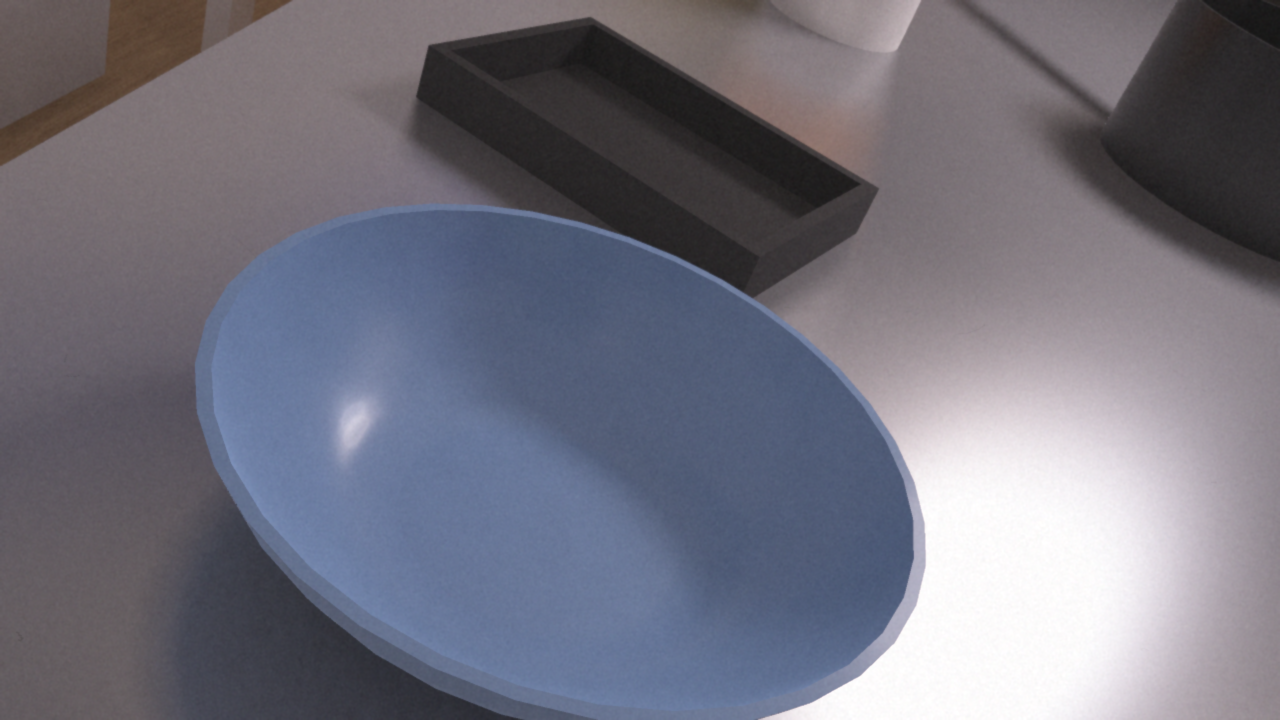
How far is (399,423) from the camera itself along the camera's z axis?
0.28 meters

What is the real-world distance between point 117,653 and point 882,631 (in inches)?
5.72

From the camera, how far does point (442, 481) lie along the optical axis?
272mm

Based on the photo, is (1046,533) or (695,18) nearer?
(1046,533)

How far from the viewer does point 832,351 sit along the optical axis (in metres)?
0.39

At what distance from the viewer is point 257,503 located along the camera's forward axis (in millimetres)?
216

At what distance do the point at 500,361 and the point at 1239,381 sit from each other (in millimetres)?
337

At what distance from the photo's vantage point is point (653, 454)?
0.30m

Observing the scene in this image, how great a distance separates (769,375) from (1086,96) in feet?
1.83

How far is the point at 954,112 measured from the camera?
64.3 centimetres

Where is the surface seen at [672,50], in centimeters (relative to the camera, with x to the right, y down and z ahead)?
(1.6, -15.3, 57.0)

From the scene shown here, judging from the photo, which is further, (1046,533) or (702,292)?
(1046,533)

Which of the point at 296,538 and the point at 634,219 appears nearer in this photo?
the point at 296,538

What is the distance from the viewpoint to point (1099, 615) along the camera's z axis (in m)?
0.32

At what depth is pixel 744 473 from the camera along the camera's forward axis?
0.30 meters

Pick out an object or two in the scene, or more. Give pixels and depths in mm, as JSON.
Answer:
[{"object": "bowl", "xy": [558, 467], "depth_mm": 290}]

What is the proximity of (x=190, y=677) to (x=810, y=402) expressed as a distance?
16.1 centimetres

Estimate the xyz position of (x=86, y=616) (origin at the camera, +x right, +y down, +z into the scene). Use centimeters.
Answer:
(-10.4, 4.8, 21.8)
